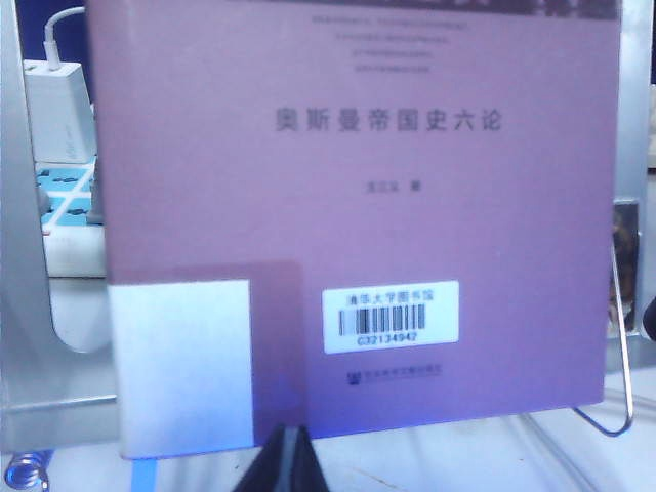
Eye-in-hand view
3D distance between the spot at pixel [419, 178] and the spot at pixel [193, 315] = 7.2cm
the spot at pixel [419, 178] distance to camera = 13.0cm
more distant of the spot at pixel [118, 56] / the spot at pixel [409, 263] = The spot at pixel [409, 263]
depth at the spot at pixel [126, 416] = 12.5cm
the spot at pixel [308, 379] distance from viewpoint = 13.3cm
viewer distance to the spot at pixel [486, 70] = 12.9cm
